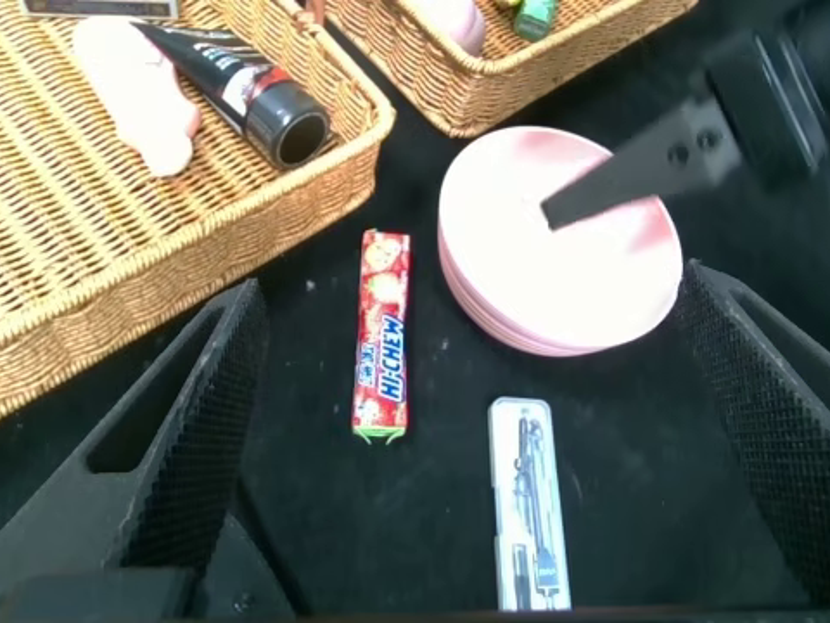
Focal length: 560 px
**Any idea how wide the red candy pack is? Answer in a sentence.**
The real-world width of the red candy pack is close to 2.5 cm.

